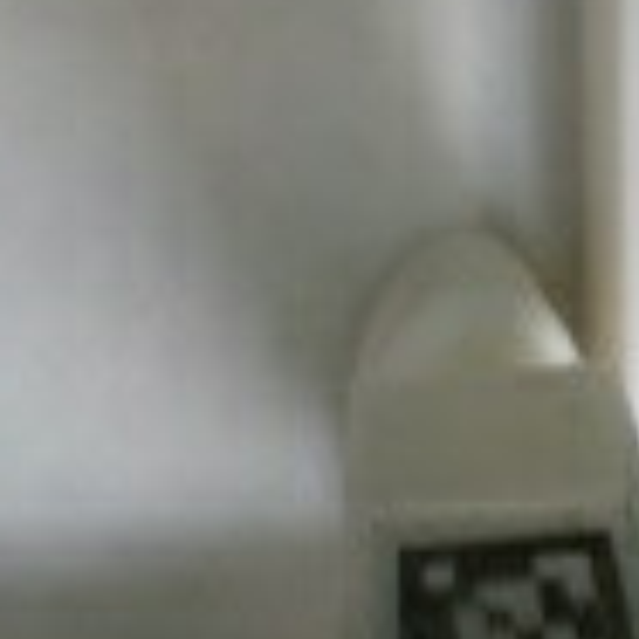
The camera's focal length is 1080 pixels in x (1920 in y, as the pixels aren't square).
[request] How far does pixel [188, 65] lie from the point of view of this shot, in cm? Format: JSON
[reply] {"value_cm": 15.6}
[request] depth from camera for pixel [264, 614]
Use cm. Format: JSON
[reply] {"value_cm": 16.3}
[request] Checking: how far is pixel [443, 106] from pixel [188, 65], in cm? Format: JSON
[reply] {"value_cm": 3.6}
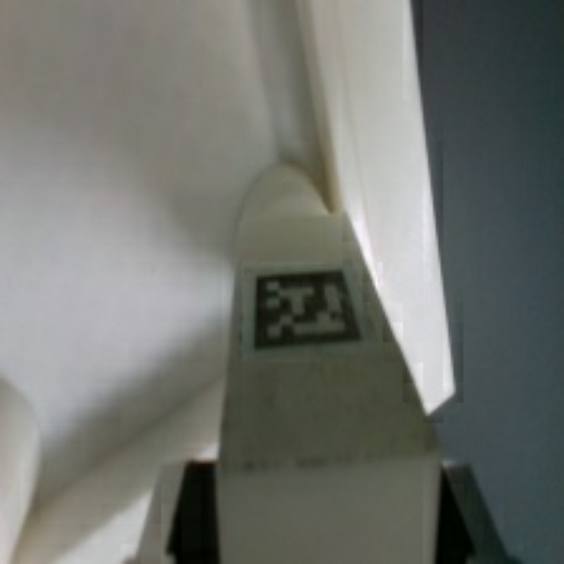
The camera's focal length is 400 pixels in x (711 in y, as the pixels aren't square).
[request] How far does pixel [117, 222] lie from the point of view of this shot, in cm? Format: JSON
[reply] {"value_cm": 13.7}
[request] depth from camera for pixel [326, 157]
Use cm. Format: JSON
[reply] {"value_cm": 12.9}
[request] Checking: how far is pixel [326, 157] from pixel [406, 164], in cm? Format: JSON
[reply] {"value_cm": 2.5}
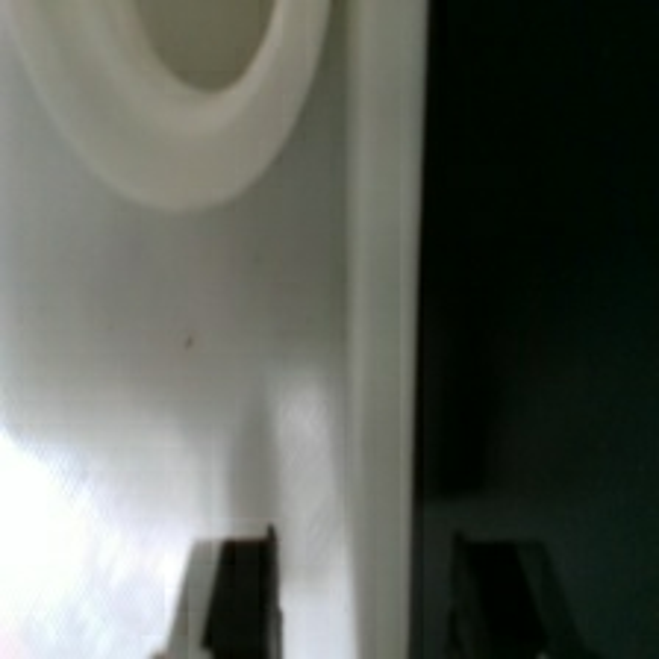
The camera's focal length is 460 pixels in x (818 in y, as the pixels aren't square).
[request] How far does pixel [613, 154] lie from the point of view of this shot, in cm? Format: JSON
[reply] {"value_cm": 8.1}
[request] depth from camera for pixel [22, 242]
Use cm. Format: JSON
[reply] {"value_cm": 7.7}
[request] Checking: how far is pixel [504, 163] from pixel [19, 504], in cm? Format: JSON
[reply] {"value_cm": 9.5}
